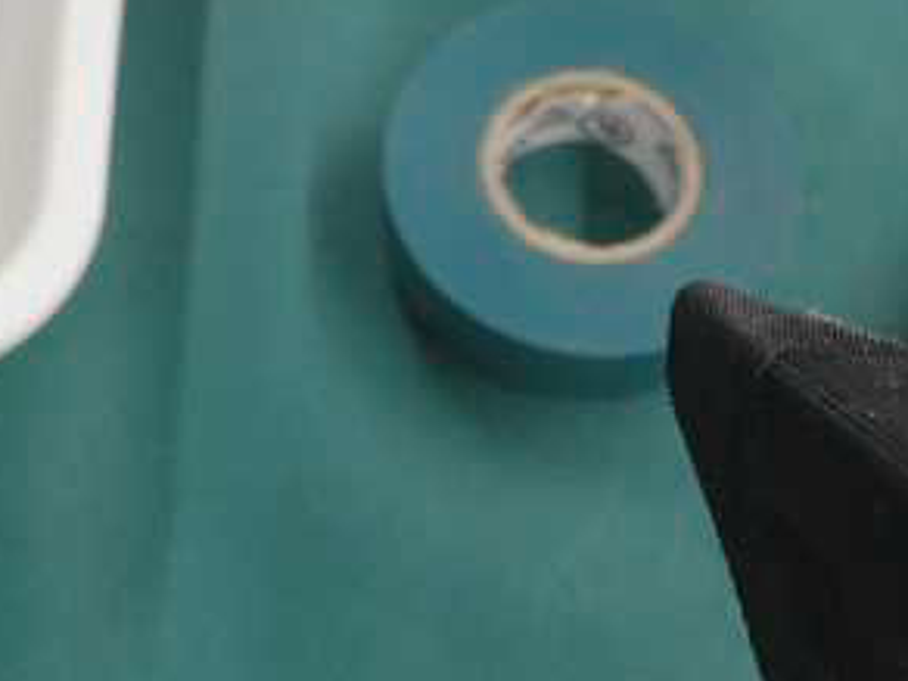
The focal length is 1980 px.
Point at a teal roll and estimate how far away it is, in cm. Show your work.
Location: (558, 312)
Edge pixels: (387, 195), (797, 195)
Size in the image = 797 − 387 = 410 px
True size ≈ 6.9 cm
Depth = focal length × true size ÷ size in the image = 1980 × 6.9 ÷ 410 = 33.3 cm
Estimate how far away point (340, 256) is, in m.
0.34
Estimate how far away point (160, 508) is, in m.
0.32
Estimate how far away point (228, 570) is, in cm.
31.9
